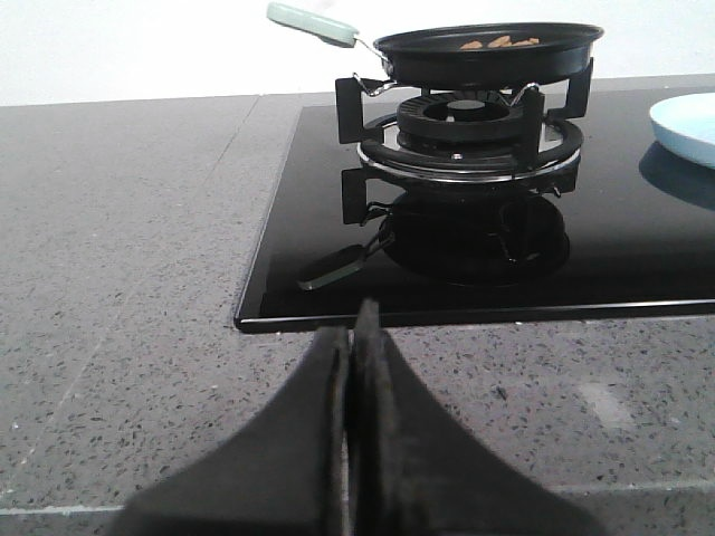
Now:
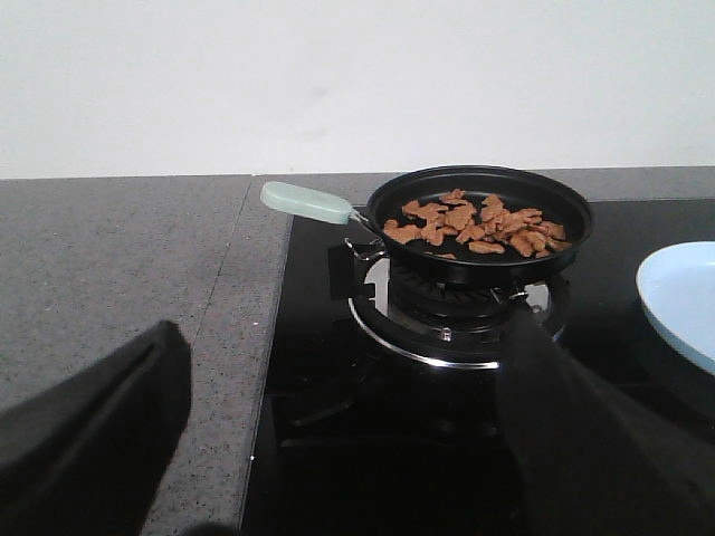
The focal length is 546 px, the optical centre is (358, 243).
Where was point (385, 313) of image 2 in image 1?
[395, 149]
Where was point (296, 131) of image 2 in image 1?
[303, 45]
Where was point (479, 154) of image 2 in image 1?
hidden
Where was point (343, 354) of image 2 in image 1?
[353, 183]
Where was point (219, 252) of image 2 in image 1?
[227, 136]
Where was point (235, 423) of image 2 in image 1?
[244, 226]
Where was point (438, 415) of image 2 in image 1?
[451, 211]
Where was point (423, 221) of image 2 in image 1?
hidden
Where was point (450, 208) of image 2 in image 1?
hidden
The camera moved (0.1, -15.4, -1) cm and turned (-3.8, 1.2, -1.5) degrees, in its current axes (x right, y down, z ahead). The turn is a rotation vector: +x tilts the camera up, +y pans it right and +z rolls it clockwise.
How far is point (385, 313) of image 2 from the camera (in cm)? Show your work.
Match in image 1: (395, 149)
Lens distortion: small
With the camera's turn undone = (395, 149) rotated by (3.8, -1.2, 1.5) degrees = (387, 112)
Disparity in y = 112 − 313 = -201 px
Pixels from centre = 112 − 243 = -131 px
Depth = (focal length × move down − pixels from centre × move ahead) ÷ disparity = (546 × (-15.4) − (-131) × (-1)) ÷ (-201) = (-8408.4 − 131) ÷ (-201) = -8539.4 ÷ (-201) = 42.5 cm
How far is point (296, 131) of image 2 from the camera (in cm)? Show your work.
Match in image 1: (303, 45)
Lens distortion: small
With the camera's turn undone = (303, 45) rotated by (3.8, -1.2, 1.5) degrees = (296, 1)
Disparity in y = 1 − 131 = -130 px
Pixels from centre = 1 − 243 = -242 px
Depth = (focal length × move down − pixels from centre × move ahead) ÷ disparity = (546 × (-15.4) − (-242) × (-1)) ÷ (-130) = (-8408.4 − 242) ÷ (-130) = -8650.4 ÷ (-130) = 66.5 cm
